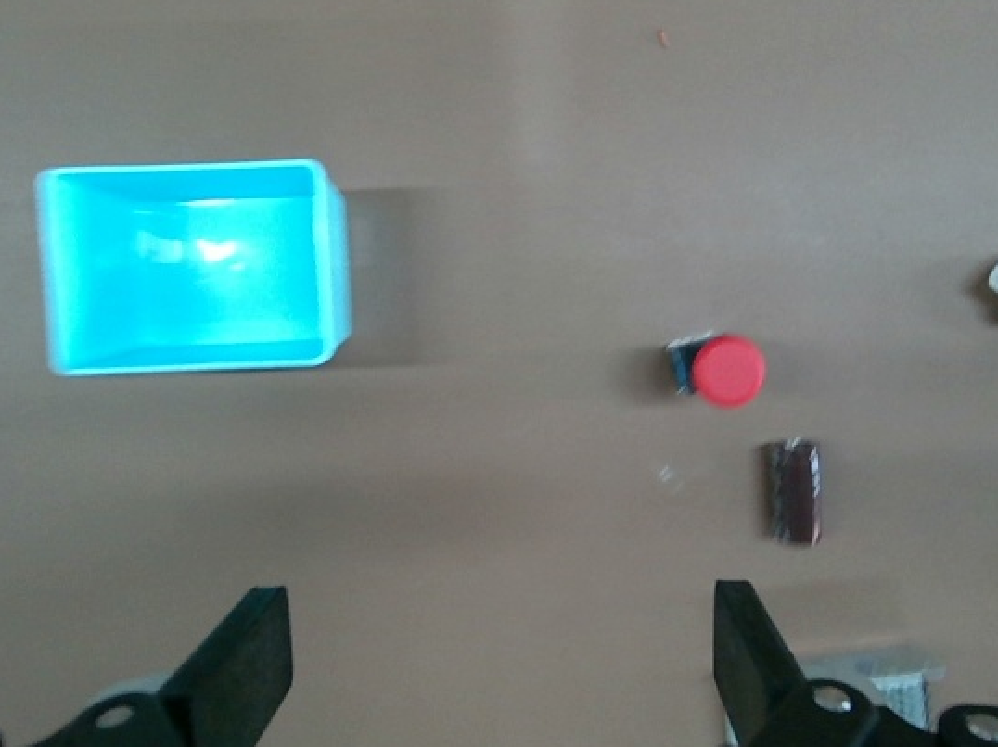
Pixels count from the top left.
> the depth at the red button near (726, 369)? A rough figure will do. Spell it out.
thirty-eight centimetres
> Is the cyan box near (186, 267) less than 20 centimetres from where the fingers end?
no
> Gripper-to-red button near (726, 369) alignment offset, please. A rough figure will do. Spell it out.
ten centimetres right and two centimetres up
